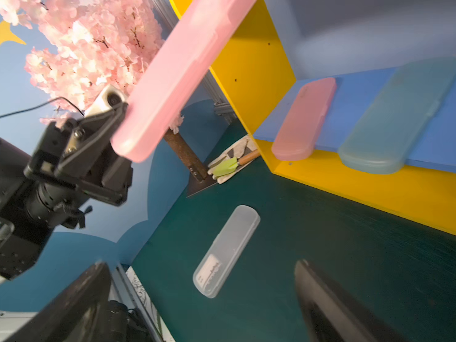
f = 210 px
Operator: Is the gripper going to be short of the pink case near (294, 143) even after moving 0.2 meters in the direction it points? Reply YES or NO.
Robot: YES.
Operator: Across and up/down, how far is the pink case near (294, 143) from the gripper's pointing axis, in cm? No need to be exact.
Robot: right: 18 and down: 6
